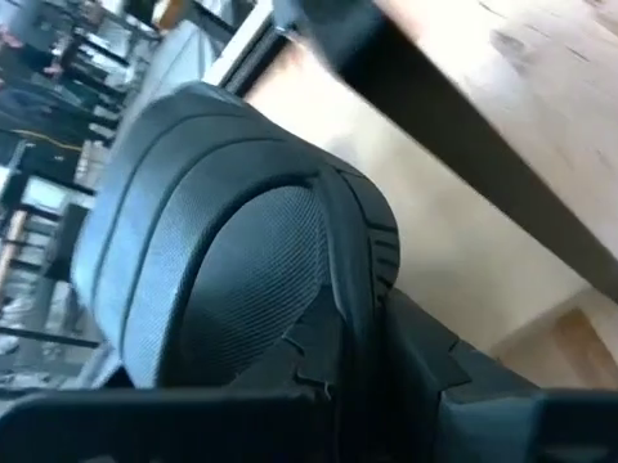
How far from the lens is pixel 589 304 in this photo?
183mm

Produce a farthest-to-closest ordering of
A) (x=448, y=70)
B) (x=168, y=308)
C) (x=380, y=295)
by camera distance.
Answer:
(x=448, y=70), (x=168, y=308), (x=380, y=295)

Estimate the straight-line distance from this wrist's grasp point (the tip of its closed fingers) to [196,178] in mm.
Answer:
61

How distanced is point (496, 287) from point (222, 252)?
16.0 centimetres

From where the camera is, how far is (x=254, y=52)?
0.566 meters

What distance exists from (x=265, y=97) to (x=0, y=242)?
12.382 ft

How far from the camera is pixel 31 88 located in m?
4.330

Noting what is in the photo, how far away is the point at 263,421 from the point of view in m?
0.034

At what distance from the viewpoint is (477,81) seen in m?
0.279

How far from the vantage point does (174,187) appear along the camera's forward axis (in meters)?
0.127

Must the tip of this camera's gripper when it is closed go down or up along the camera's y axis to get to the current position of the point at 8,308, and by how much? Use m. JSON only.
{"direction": "down", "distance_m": 0.567}

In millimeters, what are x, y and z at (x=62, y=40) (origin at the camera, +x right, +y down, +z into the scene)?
(-2637, -2048, 4564)

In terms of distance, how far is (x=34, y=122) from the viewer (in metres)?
4.254

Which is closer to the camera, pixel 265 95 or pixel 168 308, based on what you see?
pixel 168 308

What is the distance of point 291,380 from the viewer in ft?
0.199

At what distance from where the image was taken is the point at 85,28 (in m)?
4.741

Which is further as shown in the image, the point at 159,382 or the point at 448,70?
the point at 448,70

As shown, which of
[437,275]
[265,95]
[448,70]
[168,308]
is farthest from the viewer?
[265,95]

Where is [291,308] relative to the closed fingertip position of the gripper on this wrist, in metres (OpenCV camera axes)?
(-0.020, 0.001, 0.006)

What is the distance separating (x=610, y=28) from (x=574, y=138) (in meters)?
0.065

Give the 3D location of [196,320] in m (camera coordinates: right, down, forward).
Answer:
(-0.033, 0.026, 0.123)

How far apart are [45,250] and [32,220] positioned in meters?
0.473

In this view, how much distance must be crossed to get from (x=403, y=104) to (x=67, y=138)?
512.8 centimetres

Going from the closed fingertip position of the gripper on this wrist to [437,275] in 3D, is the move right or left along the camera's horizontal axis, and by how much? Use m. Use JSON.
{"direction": "right", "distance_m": 0.063}

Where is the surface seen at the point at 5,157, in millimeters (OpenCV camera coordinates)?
(-2710, -661, 3827)

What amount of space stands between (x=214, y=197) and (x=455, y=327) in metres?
0.168

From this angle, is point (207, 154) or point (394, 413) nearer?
point (394, 413)
